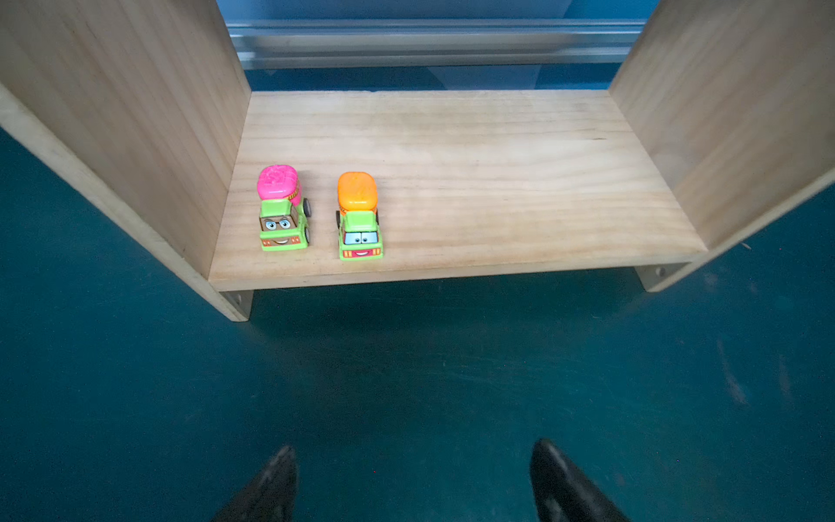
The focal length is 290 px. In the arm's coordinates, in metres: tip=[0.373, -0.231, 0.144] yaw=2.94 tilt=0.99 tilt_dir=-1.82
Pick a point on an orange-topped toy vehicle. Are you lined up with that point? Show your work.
Orange-topped toy vehicle: pixel (358, 222)
Where the gripper would land, going straight down: (395, 463)
Offset right in the image ≈ -0.029 m
Offset up in the image ≈ 0.122 m
Image right, in the arm's axes = (cos(yaw), sin(yaw)) = (cos(2.94), sin(2.94)) = (-0.980, 0.200)
Image up, in the arm's axes = (-sin(yaw), cos(yaw)) = (-0.200, -0.980)
Move = offset right * image right + offset up * image up = -0.029 * (-0.980, 0.200) + 0.122 * (-0.200, -0.980) = (0.004, -0.125) m
Target = tip + move = (0.373, -0.231) + (0.004, -0.125) = (0.377, -0.356) m
Length of the move = sqrt(0.004^2 + (-0.125)^2) = 0.125 m
Lined up (within 0.02 m)? 0.125 >= 0.02, so no
